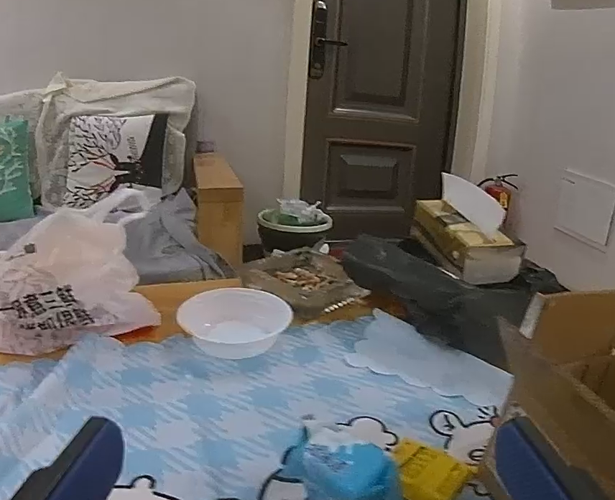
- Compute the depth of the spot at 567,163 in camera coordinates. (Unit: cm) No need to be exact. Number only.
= 170
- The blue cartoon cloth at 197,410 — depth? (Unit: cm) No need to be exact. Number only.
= 41
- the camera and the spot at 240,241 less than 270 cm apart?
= yes
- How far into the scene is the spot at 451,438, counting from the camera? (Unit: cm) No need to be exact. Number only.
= 39
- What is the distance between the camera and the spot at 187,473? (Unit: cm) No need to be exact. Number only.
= 33
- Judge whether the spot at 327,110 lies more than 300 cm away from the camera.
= no
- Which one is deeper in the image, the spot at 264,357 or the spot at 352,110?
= spot at 352,110
